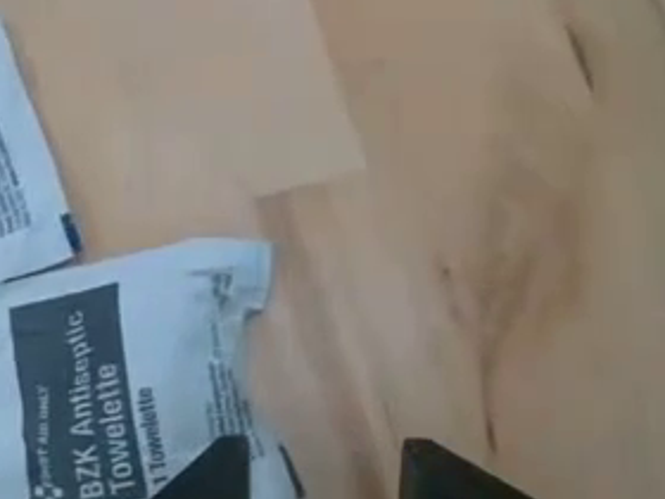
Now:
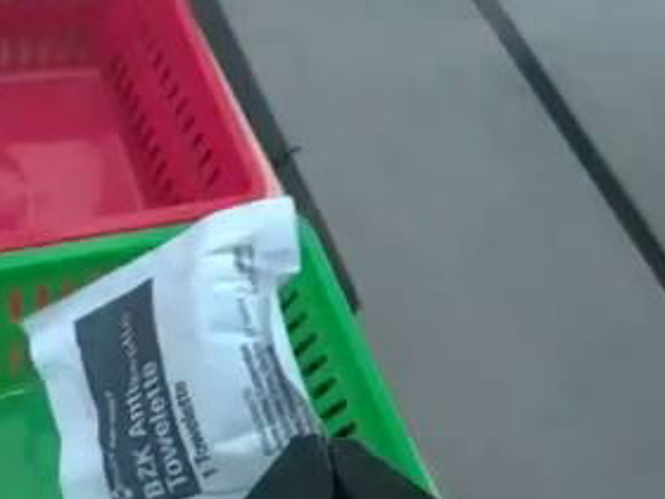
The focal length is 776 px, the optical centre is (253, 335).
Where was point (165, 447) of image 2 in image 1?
moved
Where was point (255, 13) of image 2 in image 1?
out of view
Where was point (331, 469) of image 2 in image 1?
on the gripper
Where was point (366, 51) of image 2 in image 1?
out of view
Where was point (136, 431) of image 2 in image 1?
moved
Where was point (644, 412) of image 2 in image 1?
out of view
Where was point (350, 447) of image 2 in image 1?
on the gripper
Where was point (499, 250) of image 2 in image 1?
out of view
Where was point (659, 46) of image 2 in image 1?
out of view
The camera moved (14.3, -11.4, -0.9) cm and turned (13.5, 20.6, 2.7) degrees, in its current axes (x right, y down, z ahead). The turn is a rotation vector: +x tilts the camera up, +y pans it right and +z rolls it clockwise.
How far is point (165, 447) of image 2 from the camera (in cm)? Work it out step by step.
In image 1: it moved, so can't triangulate
Depth ≈ 12.4 cm
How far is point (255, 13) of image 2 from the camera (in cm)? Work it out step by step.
In image 1: out of view, so can't triangulate
Depth ≈ 160.2 cm
